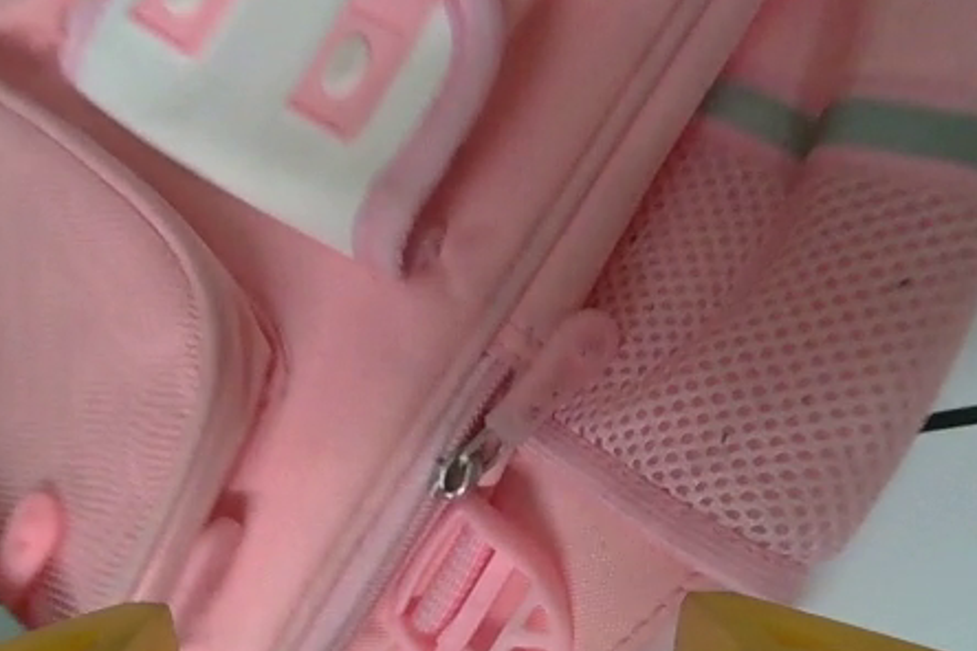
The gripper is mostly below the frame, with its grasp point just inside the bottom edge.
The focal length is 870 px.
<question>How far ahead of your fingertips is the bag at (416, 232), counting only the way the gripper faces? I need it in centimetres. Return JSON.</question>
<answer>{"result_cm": 8.8}</answer>
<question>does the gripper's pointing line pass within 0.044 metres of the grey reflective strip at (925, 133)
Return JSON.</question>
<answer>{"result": false}</answer>
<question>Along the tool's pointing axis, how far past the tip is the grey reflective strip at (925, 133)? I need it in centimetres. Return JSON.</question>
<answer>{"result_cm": 7.6}</answer>
